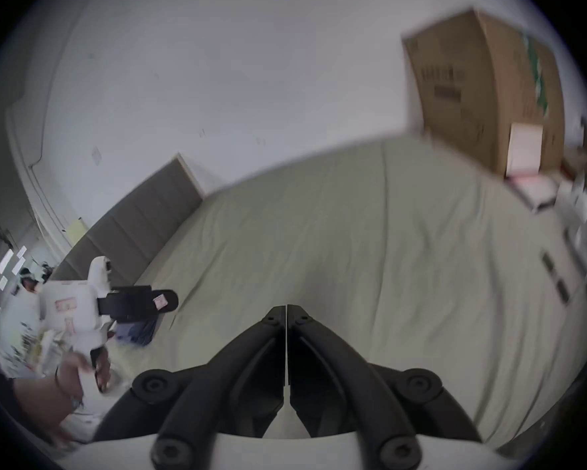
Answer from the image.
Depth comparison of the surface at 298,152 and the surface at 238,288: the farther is the surface at 298,152.
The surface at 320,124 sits 35.1 in from the camera.
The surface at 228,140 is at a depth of 39.9 in.
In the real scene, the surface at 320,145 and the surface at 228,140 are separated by 22.1 in, point to point.
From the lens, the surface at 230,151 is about 41.9 in away.
